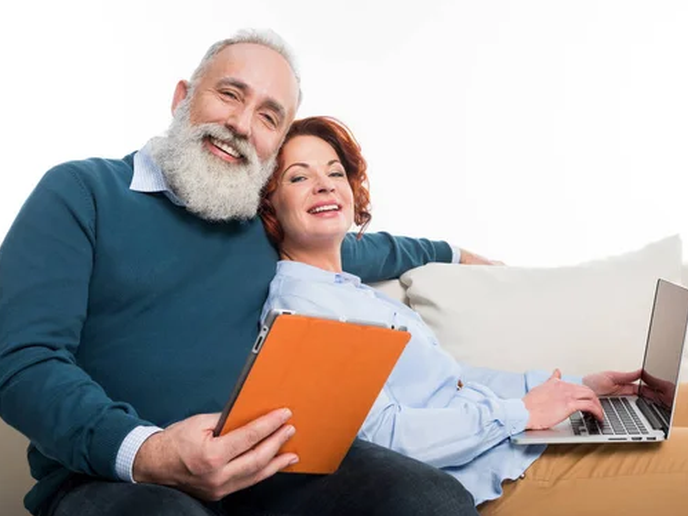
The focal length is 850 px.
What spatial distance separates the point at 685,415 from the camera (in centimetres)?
199

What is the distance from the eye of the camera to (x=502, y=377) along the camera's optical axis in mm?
1992

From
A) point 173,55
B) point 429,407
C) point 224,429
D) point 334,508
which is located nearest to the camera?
point 224,429

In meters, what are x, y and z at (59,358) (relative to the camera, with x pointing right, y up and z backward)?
(-0.44, -0.16, -1.32)

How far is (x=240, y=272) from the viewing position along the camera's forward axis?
1.74 m

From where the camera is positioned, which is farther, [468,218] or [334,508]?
[468,218]

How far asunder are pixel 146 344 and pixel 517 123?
2087 mm

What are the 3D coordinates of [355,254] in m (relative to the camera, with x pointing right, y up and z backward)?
(0.03, 0.01, -2.14)

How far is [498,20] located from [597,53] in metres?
0.41

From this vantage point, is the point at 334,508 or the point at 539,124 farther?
the point at 539,124

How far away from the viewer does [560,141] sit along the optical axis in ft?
10.7

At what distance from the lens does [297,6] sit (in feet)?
10.2

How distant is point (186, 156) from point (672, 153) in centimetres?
229

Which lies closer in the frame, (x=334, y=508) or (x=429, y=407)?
(x=334, y=508)

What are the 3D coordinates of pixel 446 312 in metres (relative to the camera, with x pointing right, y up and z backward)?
(0.27, -0.14, -2.20)

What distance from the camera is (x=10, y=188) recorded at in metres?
2.91

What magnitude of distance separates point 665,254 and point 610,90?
1.18m

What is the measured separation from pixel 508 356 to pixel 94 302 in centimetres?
108

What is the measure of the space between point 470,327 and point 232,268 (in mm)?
741

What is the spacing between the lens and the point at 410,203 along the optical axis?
10.3ft

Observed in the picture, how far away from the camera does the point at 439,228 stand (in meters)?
3.19

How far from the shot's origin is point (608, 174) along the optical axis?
329 centimetres

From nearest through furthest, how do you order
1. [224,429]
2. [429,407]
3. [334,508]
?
[224,429] < [334,508] < [429,407]
